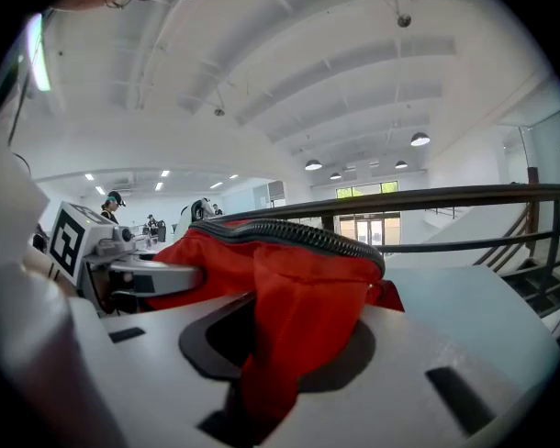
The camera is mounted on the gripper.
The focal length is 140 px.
[request] Point 184,160 and point 252,161: which is further from the camera?
[reply] Point 252,161
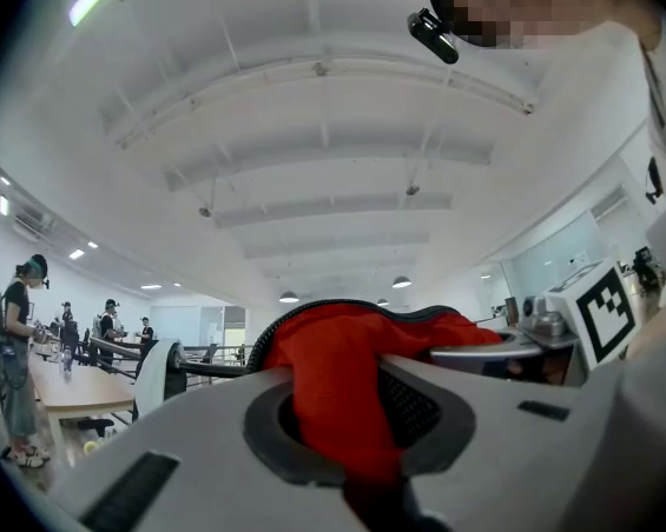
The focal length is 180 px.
[request] Point 239,225 and point 386,119: which is further from the camera?
[reply] Point 239,225
